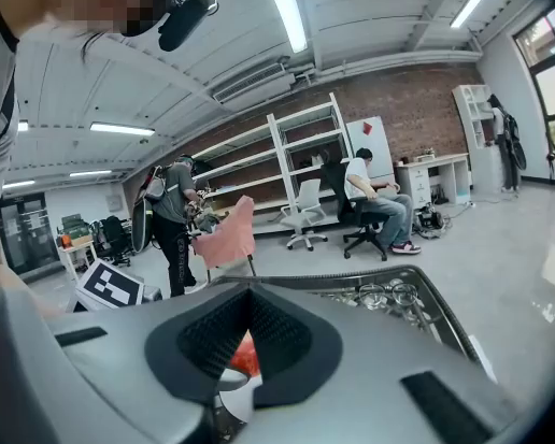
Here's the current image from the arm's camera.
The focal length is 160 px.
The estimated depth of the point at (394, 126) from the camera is 2.10 metres.
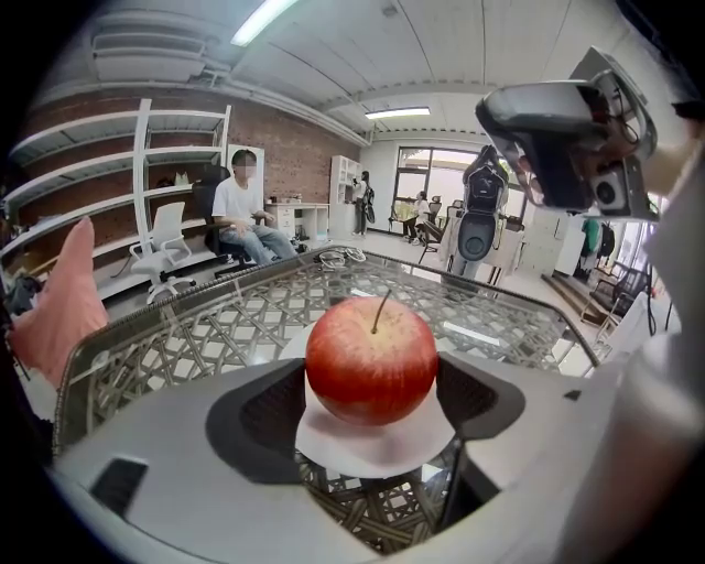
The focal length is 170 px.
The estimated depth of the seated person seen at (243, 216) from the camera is 1.19 metres.
